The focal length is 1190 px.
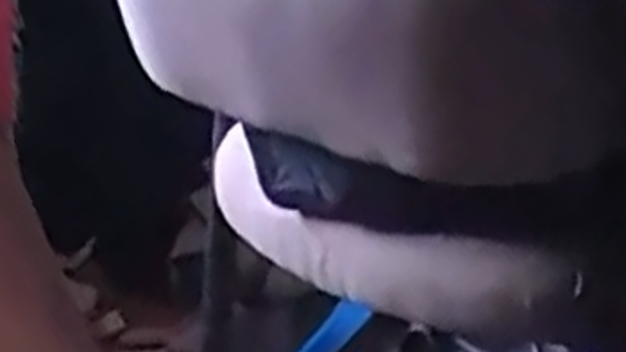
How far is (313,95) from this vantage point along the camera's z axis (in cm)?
95.5

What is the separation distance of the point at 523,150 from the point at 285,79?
8.99 inches

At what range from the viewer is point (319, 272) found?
1.099 metres

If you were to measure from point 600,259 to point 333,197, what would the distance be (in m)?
0.250

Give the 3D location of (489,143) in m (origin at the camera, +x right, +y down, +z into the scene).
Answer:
(0.126, -0.023, 0.845)

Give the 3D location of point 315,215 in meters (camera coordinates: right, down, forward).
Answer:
(0.003, 0.035, 1.060)

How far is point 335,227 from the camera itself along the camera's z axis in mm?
1067

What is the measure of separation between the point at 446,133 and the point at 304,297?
32.02 inches

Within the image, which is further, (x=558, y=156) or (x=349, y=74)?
(x=349, y=74)

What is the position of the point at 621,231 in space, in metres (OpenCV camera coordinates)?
(0.275, 0.049, 1.046)

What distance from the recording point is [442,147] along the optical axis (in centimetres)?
87.4

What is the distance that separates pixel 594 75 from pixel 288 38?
271 mm

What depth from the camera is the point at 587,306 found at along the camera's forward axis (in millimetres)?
1091

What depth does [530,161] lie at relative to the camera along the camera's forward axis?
826mm

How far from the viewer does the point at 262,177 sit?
1.084 meters

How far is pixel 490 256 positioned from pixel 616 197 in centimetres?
15.3

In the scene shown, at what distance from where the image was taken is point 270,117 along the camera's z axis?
0.983 m

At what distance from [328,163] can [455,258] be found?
14.5 cm

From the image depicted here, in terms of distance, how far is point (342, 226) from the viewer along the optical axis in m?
1.064
